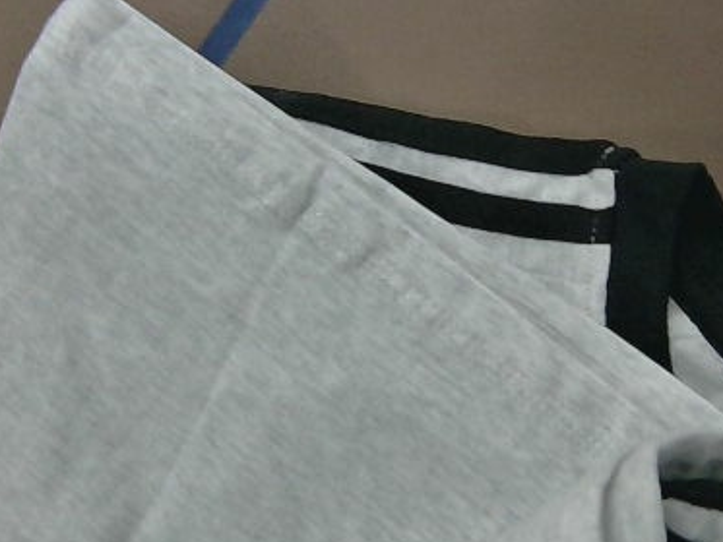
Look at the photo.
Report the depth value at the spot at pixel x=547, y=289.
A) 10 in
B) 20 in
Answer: A)
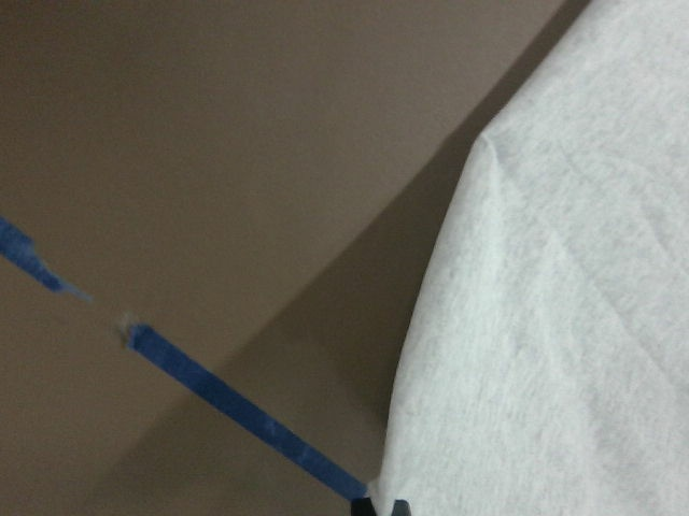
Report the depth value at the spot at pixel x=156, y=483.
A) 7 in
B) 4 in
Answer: A)
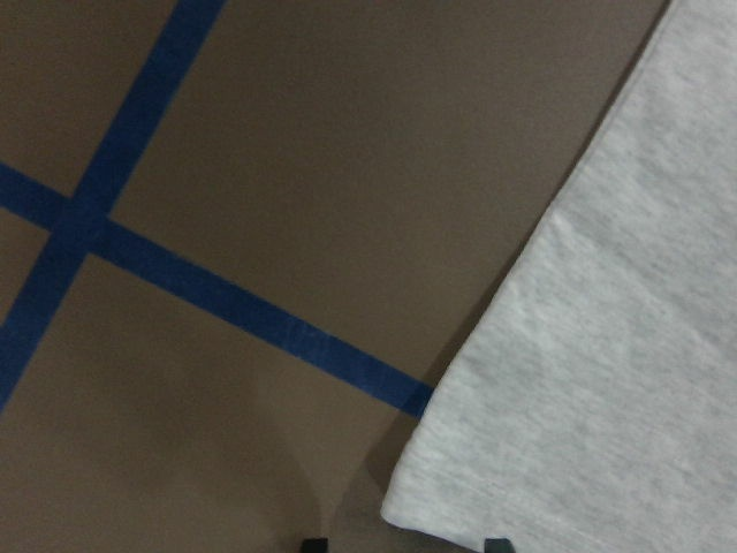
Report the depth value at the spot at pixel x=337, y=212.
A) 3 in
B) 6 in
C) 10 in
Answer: B)
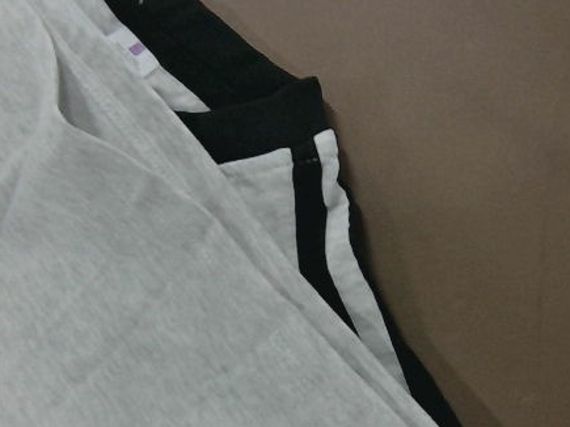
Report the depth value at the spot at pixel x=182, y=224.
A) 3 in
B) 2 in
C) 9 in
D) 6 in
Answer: C)
